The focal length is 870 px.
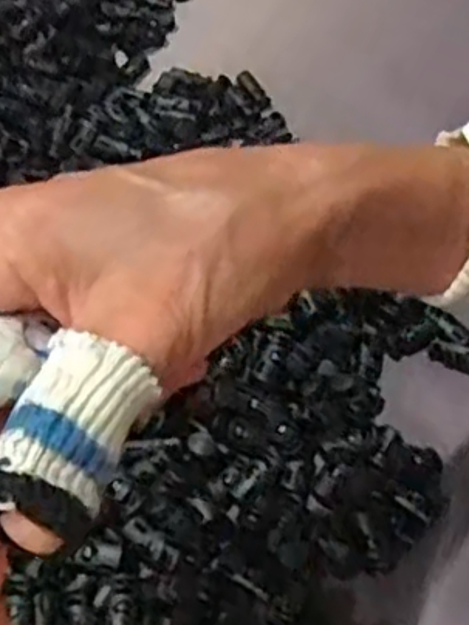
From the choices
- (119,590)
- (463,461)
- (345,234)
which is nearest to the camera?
(345,234)

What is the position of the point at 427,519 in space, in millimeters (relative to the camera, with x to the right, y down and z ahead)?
(87, 90, 413)

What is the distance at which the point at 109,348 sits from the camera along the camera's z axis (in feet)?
0.64

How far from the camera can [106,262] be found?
20.4 cm

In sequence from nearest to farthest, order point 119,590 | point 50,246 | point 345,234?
point 50,246, point 345,234, point 119,590

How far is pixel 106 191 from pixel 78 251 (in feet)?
0.06

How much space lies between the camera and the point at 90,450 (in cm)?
19.1

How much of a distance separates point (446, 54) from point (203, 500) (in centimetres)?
36.4

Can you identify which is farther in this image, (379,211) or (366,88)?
(366,88)

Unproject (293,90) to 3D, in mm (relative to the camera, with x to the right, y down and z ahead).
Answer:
(39, -148, 568)

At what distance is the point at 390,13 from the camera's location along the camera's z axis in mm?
590

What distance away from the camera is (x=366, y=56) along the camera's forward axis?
0.58 metres

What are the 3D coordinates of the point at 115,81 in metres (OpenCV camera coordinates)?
(-0.074, -0.143, 0.526)

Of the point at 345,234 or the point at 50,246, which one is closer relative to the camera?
the point at 50,246

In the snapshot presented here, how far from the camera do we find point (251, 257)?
0.689 ft

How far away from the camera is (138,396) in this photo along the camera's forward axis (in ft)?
0.65

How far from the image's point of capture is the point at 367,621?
1.314ft

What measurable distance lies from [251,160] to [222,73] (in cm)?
34.7

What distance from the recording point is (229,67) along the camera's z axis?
21.94 inches

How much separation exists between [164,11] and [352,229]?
387mm

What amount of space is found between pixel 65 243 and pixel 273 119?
34.0 centimetres

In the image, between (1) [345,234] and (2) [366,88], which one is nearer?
(1) [345,234]

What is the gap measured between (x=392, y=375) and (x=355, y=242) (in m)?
0.21
